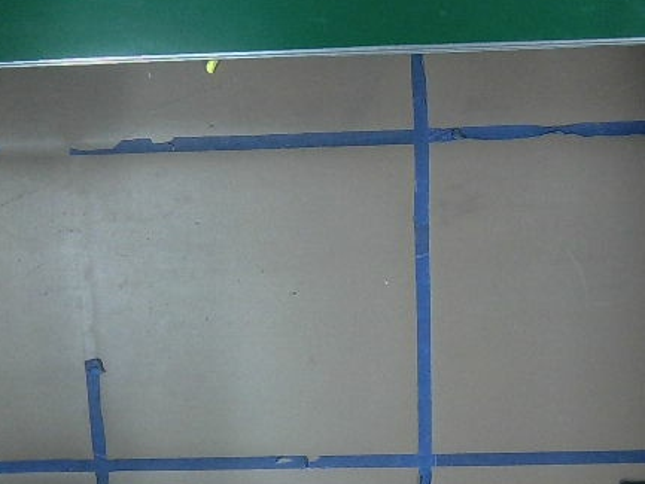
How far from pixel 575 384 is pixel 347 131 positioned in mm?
248

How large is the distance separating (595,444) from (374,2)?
1.155ft

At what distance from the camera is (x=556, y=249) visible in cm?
48.6

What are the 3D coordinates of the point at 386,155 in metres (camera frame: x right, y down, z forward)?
(0.045, -0.061, 0.486)

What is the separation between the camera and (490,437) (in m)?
0.507

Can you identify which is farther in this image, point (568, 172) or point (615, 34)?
point (568, 172)

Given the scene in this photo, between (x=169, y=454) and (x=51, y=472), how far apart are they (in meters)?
0.093

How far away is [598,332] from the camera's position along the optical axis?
0.491m

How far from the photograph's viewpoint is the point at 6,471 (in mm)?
539

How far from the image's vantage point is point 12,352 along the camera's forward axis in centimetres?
52.5

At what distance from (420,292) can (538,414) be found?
0.127 metres

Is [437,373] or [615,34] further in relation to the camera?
[437,373]

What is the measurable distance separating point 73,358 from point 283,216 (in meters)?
0.191

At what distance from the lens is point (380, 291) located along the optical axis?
0.499 m

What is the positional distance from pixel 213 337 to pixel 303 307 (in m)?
0.070

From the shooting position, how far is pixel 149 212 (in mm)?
504

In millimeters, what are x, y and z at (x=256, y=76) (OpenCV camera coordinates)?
(-46, -116, 486)

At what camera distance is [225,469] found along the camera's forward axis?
20.68 inches

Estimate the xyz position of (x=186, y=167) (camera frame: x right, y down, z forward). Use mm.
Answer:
(-97, -53, 497)

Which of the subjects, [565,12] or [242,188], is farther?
[242,188]

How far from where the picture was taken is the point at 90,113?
49.8cm
